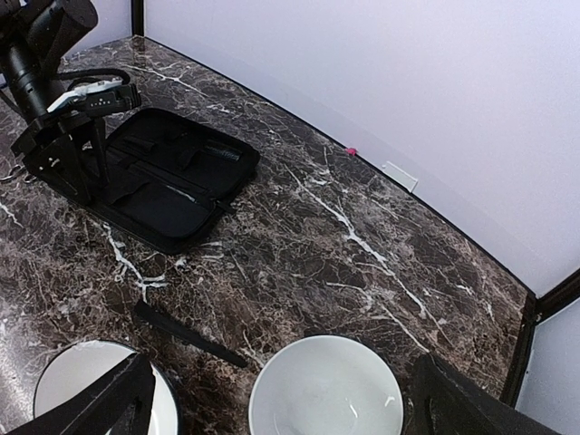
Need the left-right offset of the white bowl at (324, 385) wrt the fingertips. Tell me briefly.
It's 0.035 m right.
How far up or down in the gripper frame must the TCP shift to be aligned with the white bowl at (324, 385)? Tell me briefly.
0.140 m down relative to the gripper axis.
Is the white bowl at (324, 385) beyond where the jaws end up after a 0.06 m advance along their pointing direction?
Yes
